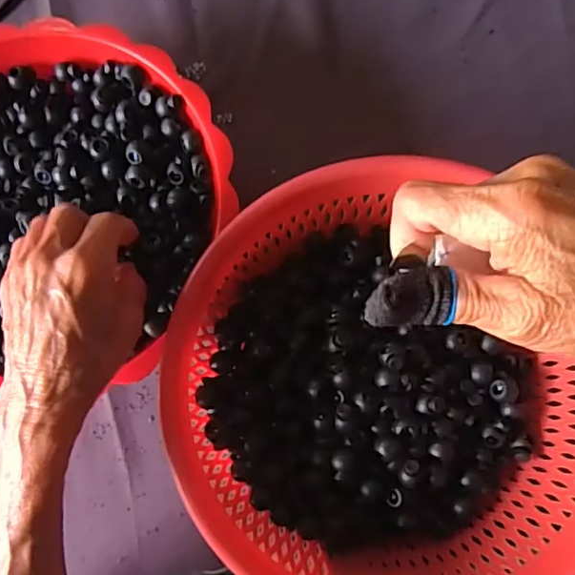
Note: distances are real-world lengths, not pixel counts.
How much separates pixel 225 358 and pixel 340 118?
207 millimetres

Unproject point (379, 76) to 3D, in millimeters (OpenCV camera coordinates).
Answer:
(63, -154, 444)

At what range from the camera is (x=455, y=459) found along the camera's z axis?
354 millimetres

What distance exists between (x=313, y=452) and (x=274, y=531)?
0.180 feet

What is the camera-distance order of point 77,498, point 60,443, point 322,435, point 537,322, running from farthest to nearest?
point 77,498
point 322,435
point 60,443
point 537,322

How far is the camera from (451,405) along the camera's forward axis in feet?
1.165

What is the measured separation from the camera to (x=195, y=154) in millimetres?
360

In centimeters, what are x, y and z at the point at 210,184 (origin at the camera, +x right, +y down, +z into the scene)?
(-5.2, -6.3, 35.7)

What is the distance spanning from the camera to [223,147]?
0.353 m

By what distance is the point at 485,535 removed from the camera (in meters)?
0.350

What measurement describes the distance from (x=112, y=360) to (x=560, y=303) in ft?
0.662

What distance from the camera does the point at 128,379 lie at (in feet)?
1.080

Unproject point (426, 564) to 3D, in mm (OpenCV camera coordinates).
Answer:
(82, 172, 343)

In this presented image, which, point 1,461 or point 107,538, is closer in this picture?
point 1,461

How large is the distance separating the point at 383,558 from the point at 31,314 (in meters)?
0.258

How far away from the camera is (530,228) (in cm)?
20.2

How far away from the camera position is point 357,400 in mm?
338

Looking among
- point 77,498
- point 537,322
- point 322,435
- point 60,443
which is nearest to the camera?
point 537,322

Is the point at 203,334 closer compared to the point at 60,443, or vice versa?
the point at 60,443

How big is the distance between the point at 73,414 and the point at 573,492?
0.927 feet

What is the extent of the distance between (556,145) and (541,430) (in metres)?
0.207

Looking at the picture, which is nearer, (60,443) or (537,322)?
(537,322)

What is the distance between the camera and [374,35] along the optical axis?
45.0 cm
